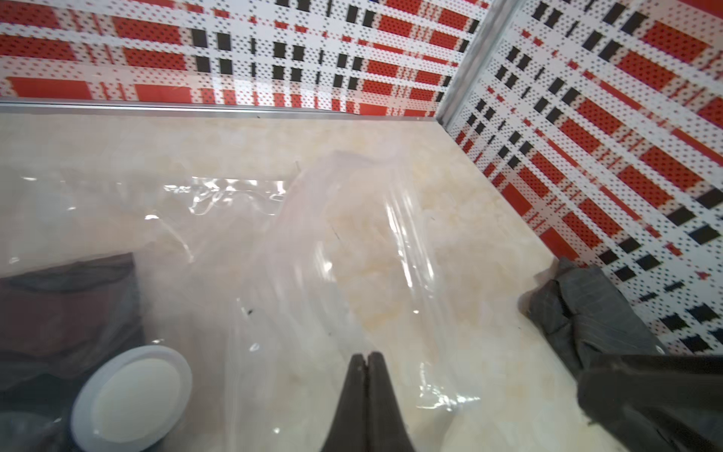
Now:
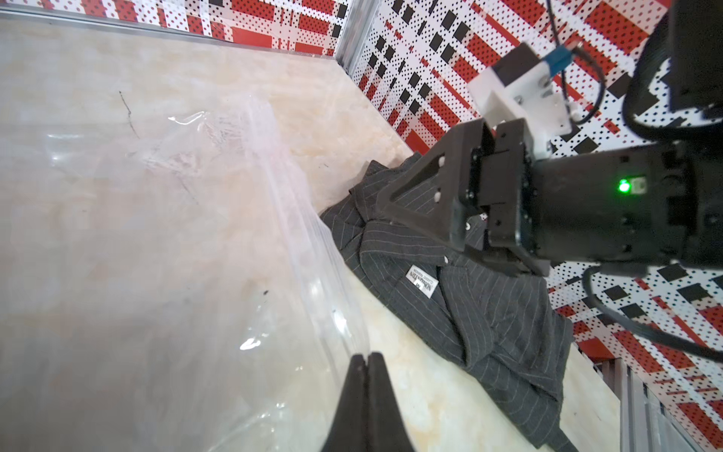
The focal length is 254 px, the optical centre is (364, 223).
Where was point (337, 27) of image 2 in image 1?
[440, 94]
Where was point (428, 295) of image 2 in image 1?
hidden
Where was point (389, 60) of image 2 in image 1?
[488, 119]
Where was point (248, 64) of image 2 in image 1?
[372, 133]
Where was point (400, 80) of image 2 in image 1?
[499, 137]
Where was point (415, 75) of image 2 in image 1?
[516, 133]
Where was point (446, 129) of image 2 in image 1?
[549, 185]
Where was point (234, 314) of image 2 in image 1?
[371, 339]
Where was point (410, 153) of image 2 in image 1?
[509, 206]
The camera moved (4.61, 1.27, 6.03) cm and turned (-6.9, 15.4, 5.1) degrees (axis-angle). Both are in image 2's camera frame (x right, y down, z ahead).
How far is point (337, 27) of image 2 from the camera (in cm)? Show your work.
Same point in image 1: (440, 94)
Lens distortion: small, but non-square pixels can throw off triangulation
Estimated depth ≈ 51.8 cm
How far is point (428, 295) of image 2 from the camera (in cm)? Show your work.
Same point in image 1: hidden, so can't triangulate
Estimated depth ≈ 27.4 cm
